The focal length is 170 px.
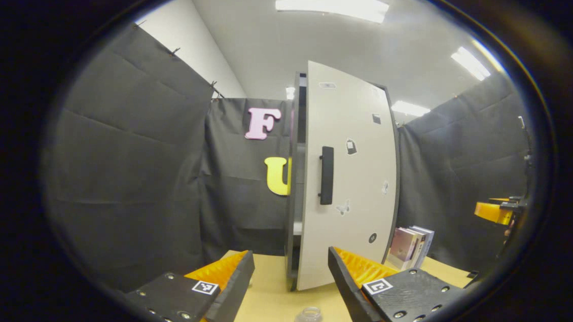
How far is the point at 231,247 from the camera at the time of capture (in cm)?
115.2

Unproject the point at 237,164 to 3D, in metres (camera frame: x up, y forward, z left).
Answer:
(-0.031, 1.286, 0.406)

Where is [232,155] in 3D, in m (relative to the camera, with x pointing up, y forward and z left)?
(0.050, 1.293, 0.448)

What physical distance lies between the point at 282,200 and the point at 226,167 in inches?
21.50

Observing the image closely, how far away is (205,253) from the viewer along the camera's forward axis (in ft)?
3.636

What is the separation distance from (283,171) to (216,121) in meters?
0.772

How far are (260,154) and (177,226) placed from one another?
3.076 feet

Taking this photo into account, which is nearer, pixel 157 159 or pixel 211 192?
pixel 157 159

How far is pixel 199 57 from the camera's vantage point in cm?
141.8

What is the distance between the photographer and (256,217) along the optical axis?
47.87 inches

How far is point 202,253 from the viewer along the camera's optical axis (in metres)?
1.096

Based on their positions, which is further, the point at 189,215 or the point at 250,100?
the point at 250,100

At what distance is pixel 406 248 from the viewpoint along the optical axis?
0.559 metres

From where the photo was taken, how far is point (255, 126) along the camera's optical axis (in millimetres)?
1415

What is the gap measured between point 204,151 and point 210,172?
207mm

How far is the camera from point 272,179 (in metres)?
1.306

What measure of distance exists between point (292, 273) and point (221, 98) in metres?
1.606

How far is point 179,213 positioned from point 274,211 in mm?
748

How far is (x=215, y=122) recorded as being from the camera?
128.9 centimetres

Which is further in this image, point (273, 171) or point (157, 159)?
point (273, 171)

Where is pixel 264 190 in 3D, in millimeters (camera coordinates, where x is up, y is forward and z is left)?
(-272, 1275, 174)
